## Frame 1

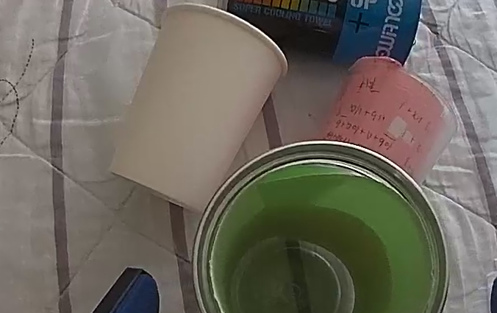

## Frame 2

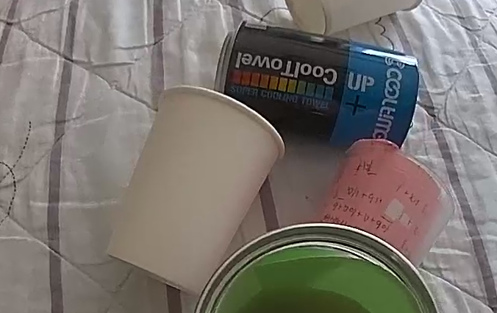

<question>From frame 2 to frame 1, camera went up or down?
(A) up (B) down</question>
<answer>B</answer>
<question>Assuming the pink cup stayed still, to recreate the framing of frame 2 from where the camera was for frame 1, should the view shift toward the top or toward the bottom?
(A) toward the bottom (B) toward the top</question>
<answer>B</answer>
